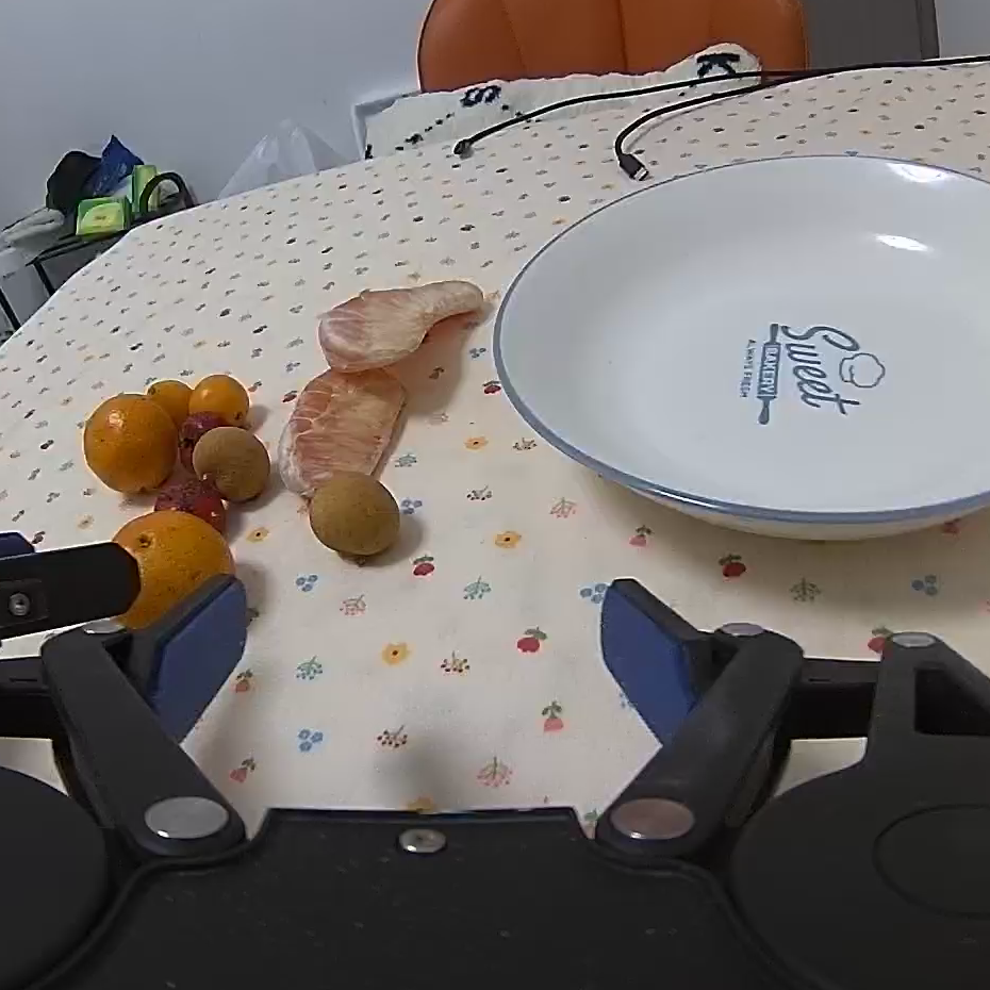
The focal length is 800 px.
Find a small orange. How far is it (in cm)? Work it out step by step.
Position in the image: (130, 433)
Endpoints: (129, 394), (129, 492)
Size in the image = 492 - 394 = 98 px
Physical size ≈ 3.9 cm
Depth = focal length * physical size / size in the image = 800 * 3.9 / 98 = 31.8 cm
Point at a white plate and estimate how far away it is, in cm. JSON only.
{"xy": [792, 347], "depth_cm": 25.2}
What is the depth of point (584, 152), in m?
0.479
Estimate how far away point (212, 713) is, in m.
0.206
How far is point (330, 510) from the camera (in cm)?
23.6
